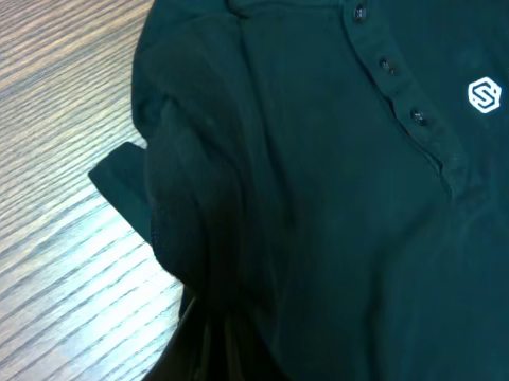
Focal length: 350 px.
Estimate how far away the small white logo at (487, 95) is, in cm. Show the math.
Physical span ≈ 2.0 cm
Opposite edges: (469, 95), (501, 95)
Apparent span = 501 − 469 = 32 px
Depth = focal length × physical span / apparent span = 350 × 2.0 / 32 = 21.9 cm
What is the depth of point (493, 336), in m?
0.194
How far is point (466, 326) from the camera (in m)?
0.194
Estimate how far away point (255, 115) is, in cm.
20.2
